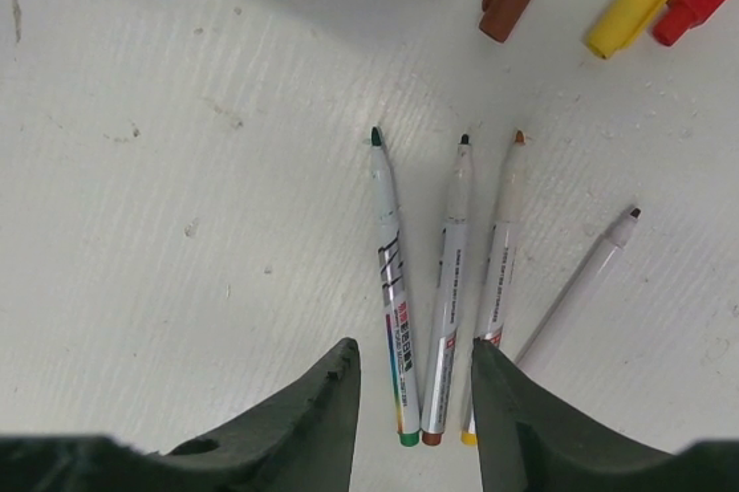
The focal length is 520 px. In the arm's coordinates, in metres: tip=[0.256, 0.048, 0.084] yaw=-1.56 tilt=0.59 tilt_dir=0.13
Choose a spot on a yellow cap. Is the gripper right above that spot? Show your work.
Yellow cap: at (636, 7)
Going straight down, the gripper lands at: (430, 283)
Offset right in the picture ≈ 0.068 m
Offset up in the picture ≈ 0.101 m
Picture right, in the arm's axes = (cos(yaw), sin(yaw)) = (cos(-1.56), sin(-1.56)) = (0.011, -1.000)
Picture up, in the arm's axes = (-sin(yaw), cos(yaw)) = (1.000, 0.011)
Move = offset right · picture right + offset up · picture up = 0.068 · (0.011, -1.000) + 0.101 · (1.000, 0.011) = (0.102, -0.067) m
Goal = tip + move = (0.256, 0.048) + (0.102, -0.067) = (0.358, -0.019) m
Distance to move = √(0.102² + (-0.067)²) = 0.122 m
Lined up (within 0.02 m)? 0.122 ≥ 0.02, so no
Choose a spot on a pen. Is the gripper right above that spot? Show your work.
Pen: at (455, 226)
Going straight down, the gripper lands at: (430, 283)
Offset right in the picture ≈ 0.010 m
Offset up in the picture ≈ 0.026 m
Picture right, in the arm's axes = (cos(yaw), sin(yaw)) = (cos(-1.56), sin(-1.56)) = (0.011, -1.000)
Picture up, in the arm's axes = (-sin(yaw), cos(yaw)) = (1.000, 0.011)
Move = offset right · picture right + offset up · picture up = 0.010 · (0.011, -1.000) + 0.026 · (1.000, 0.011) = (0.026, -0.010) m
Goal = tip + move = (0.256, 0.048) + (0.026, -0.010) = (0.282, 0.038) m
Distance to move = √(0.026² + (-0.010)²) = 0.028 m
Lined up (within 0.02 m)? 0.028 ≥ 0.02, so no
